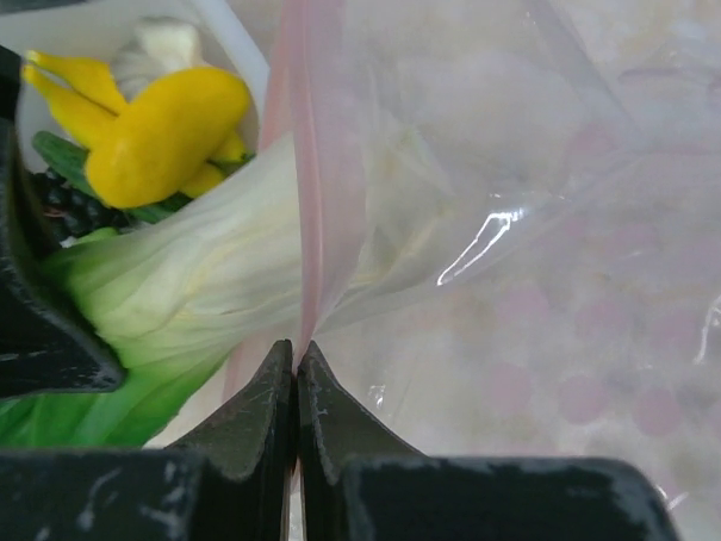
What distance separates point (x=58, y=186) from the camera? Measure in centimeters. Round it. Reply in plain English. Close to 35 centimeters.
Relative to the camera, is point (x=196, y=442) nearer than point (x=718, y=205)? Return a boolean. True
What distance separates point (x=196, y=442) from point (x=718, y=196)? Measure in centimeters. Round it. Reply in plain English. 35 centimeters or so.
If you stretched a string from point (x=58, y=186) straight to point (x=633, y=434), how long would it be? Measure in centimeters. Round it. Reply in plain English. The distance is about 41 centimeters.
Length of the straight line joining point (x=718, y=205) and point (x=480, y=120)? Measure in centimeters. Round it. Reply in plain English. About 15 centimeters apart.
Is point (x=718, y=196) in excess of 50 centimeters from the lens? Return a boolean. False
